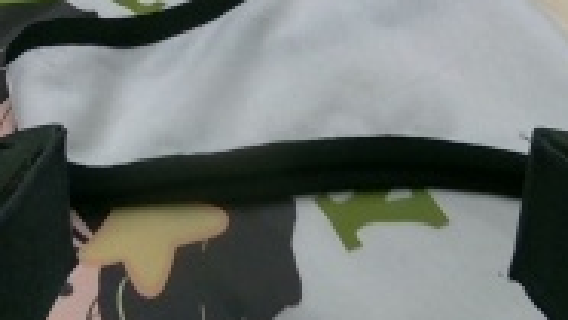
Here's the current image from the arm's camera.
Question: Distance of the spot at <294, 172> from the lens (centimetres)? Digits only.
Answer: 17.3

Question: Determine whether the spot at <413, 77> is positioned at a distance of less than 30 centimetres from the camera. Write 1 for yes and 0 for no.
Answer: 1

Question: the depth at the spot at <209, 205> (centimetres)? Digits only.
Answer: 16.8

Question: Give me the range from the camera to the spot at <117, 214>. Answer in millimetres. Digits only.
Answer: 164

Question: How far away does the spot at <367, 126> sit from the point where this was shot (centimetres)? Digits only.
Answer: 18.9

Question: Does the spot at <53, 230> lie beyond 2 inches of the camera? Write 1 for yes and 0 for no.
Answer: 1

